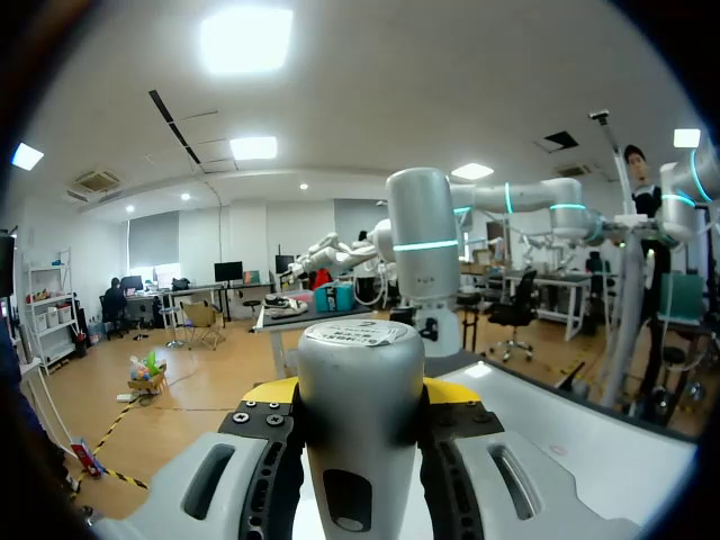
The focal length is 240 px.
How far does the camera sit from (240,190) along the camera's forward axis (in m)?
3.723

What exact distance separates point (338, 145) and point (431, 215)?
3.089 meters

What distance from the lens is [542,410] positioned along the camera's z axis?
13.35 inches

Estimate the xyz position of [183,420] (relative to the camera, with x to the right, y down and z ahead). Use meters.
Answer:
(-1.402, 1.091, 1.182)

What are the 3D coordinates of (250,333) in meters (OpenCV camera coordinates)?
(-1.875, 0.890, 3.481)

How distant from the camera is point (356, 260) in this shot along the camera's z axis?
1.583 meters

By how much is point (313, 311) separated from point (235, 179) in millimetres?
2988

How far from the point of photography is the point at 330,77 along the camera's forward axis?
1.444 meters

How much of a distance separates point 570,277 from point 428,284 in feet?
11.295

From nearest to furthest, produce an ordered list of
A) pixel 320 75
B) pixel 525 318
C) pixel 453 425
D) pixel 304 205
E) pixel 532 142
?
1. pixel 453 425
2. pixel 320 75
3. pixel 525 318
4. pixel 532 142
5. pixel 304 205

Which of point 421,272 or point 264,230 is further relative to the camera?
point 264,230

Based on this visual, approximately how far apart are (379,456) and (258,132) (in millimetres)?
2993

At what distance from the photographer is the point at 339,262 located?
1.598 m

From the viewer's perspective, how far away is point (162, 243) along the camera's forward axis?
3.637 metres

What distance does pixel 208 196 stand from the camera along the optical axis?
11.892 ft

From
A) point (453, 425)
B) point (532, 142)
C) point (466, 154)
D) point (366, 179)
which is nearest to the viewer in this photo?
point (453, 425)

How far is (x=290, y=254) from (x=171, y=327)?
290.5cm

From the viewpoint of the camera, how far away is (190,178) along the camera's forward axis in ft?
9.065

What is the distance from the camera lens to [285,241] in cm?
476.4

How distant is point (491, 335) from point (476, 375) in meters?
2.696

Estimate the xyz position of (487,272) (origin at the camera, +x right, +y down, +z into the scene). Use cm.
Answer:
(220.4, -10.8, 392.4)

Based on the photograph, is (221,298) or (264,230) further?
(264,230)

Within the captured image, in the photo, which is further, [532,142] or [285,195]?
[285,195]
